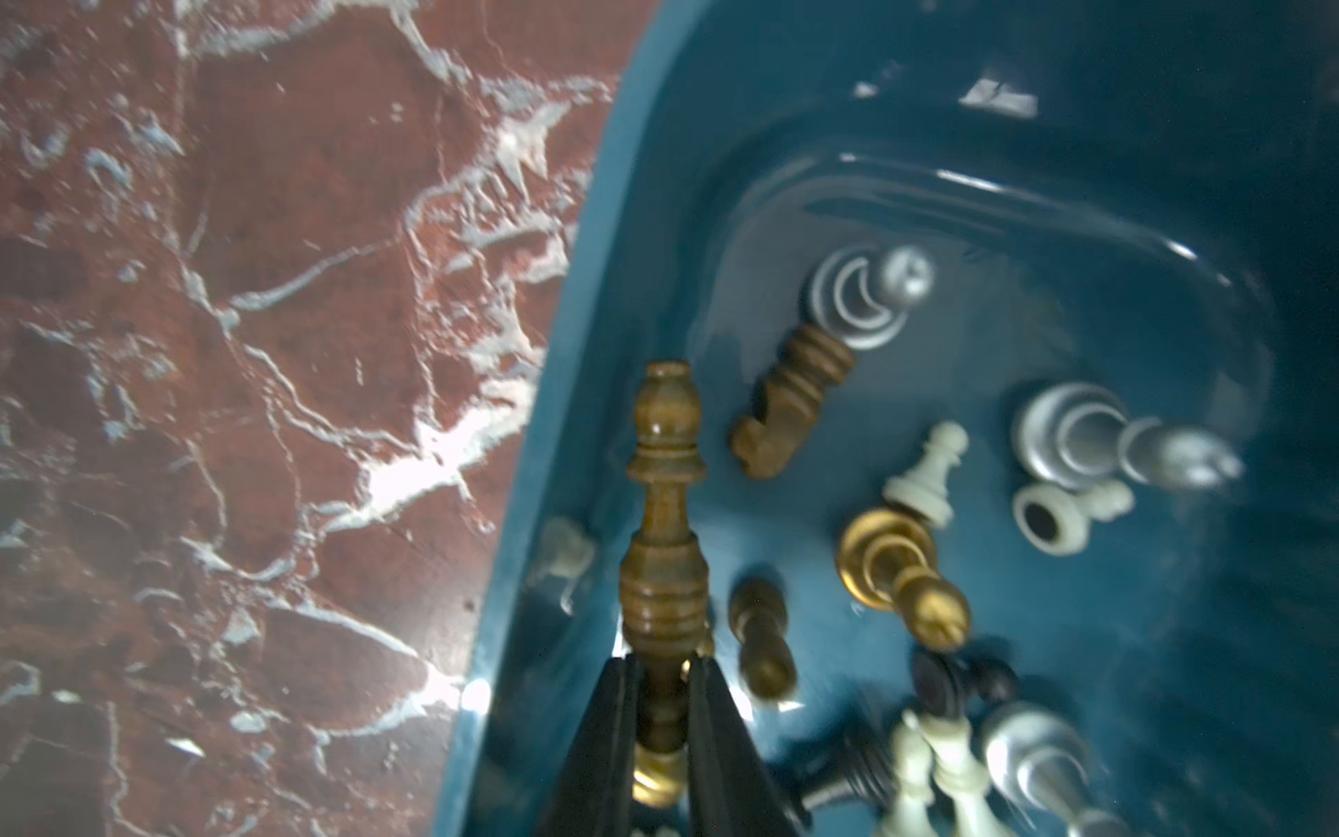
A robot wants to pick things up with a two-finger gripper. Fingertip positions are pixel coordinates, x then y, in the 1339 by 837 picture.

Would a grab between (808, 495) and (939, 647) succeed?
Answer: Yes

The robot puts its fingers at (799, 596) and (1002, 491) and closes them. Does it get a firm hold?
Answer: Yes

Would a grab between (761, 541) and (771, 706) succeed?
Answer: Yes

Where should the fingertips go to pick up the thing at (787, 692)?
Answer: [[699, 631], [828, 616]]

